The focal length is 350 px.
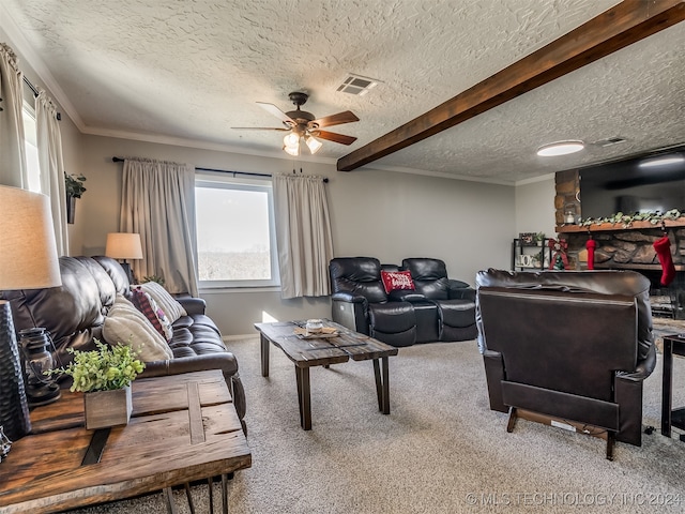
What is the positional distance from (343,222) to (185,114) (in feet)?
8.19

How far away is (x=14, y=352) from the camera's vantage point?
1.03m

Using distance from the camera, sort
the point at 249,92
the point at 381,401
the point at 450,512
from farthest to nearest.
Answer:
the point at 249,92 → the point at 381,401 → the point at 450,512

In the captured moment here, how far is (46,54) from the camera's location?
93.7 inches

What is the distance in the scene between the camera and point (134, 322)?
1807mm

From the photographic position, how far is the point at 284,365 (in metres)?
3.41

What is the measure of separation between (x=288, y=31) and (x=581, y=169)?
16.7 feet

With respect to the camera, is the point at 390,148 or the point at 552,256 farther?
the point at 552,256

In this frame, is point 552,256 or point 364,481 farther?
point 552,256

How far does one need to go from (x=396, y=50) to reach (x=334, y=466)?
259 cm

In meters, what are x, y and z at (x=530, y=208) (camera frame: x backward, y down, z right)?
(-6.30, -0.88, 3.41)

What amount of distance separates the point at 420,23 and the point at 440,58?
17.1 inches

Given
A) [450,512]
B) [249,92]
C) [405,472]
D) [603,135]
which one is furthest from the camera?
[603,135]

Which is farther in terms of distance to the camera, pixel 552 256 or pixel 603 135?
pixel 552 256

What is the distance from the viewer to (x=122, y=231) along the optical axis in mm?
3879

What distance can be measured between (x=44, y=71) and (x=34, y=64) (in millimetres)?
146

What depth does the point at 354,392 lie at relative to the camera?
270 cm

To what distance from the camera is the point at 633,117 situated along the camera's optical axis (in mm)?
3492

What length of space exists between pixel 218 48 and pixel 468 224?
496 cm

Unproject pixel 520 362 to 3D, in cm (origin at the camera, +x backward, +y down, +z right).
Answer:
(-200, 61, 103)

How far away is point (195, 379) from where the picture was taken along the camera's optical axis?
4.77 ft

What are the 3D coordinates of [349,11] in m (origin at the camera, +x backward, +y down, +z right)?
(-2.00, -1.41, 0.04)

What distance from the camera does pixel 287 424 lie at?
221 cm
